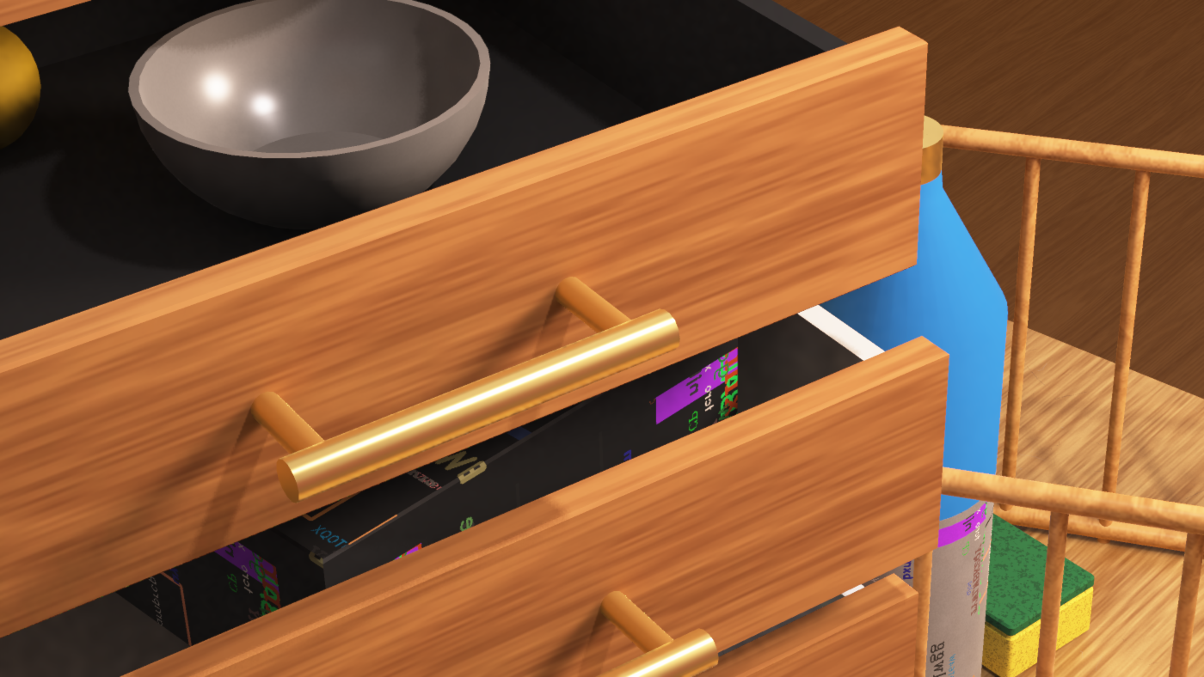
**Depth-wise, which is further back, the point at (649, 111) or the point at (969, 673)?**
The point at (969, 673).

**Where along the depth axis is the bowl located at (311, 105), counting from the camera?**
30.6 in.

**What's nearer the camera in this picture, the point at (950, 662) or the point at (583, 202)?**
The point at (583, 202).

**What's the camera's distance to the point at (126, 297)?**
22.6 in.

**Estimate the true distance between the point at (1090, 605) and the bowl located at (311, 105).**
21.2 in.

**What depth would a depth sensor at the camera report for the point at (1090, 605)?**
45.8 in.

